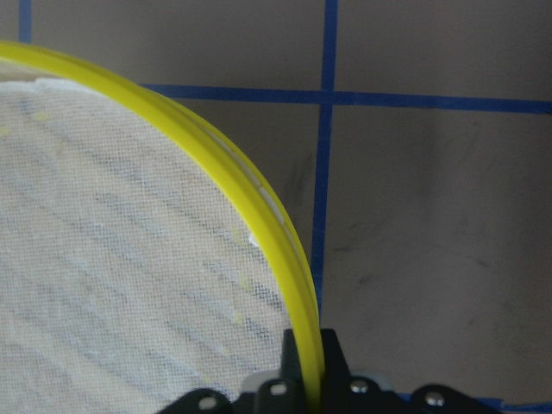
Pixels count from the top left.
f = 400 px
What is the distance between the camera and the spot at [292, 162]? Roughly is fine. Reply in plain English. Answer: 31 cm, roughly.
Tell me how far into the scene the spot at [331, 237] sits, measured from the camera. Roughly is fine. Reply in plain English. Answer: The depth is 32 cm.
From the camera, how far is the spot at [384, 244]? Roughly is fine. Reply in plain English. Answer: The camera is 32 cm from the spot at [384, 244].
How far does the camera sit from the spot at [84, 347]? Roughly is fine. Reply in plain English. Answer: Estimated at 16 cm.
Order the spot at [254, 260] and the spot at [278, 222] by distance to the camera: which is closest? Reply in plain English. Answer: The spot at [278, 222], by the look of it.
